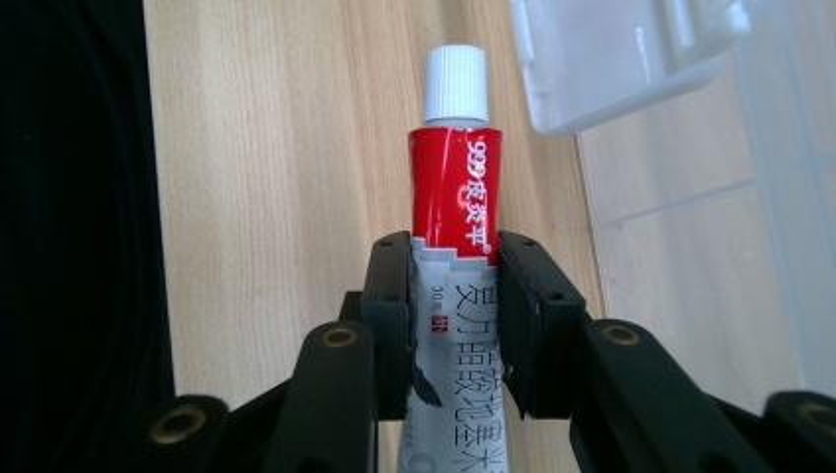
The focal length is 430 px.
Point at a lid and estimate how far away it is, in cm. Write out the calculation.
Pixel: (614, 54)
Opposite edges: (523, 67), (718, 67)
Span in pixels = 718 − 523 = 195 px
Physical span ≈ 5.2 cm
Depth = focal length × physical span ÷ span in pixels = 430 × 5.2 ÷ 195 = 11.5 cm
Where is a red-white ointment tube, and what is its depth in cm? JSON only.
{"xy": [454, 424], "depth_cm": 8.9}
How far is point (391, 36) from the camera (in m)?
0.187
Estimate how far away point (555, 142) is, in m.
0.187
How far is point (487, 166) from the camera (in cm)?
8.9
